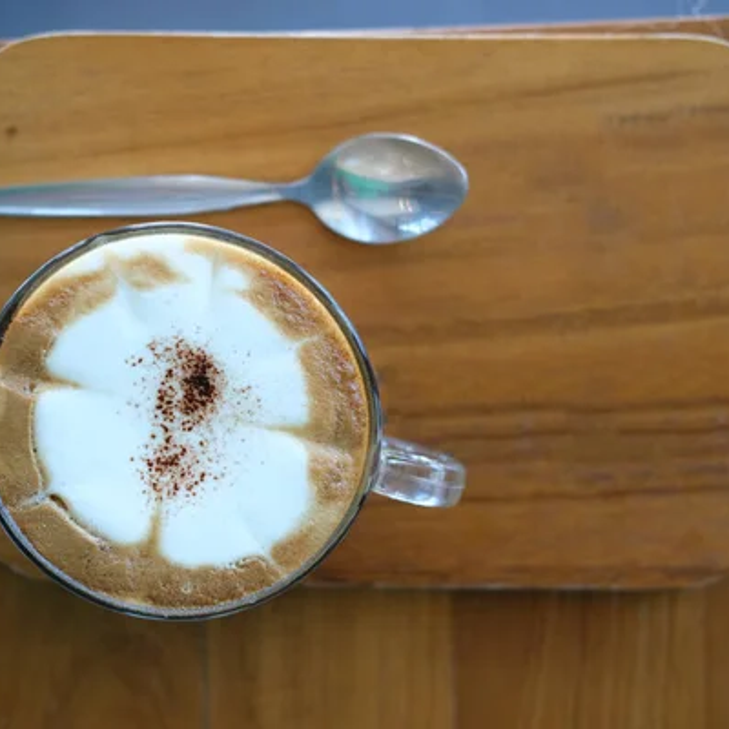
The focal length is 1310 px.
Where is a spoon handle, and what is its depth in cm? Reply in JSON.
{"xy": [119, 197], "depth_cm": 34.0}
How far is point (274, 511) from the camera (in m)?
0.30
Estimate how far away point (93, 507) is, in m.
0.30
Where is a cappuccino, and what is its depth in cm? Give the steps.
Position in the image: (175, 421)
Opposite edges: (0, 334), (350, 513)
Size in pixels = sqrt((350 - 0)**2 + (513 - 334)**2) = 393 px
True size ~ 9.1 cm
Distance = focal length * true size / size in pixels = 1310 * 9.1 / 393 = 30.3 cm
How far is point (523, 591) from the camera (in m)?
0.35
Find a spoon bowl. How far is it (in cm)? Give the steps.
Position in the image: (383, 188)
Opposite edges: (290, 195), (467, 183)
Size in pixels = sqrt((467 - 290)**2 + (195 - 183)**2) = 177 px
True size ~ 4.6 cm
Distance = focal length * true size / size in pixels = 1310 * 4.6 / 177 = 34.0 cm
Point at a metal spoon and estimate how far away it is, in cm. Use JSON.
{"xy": [334, 192], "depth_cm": 33.9}
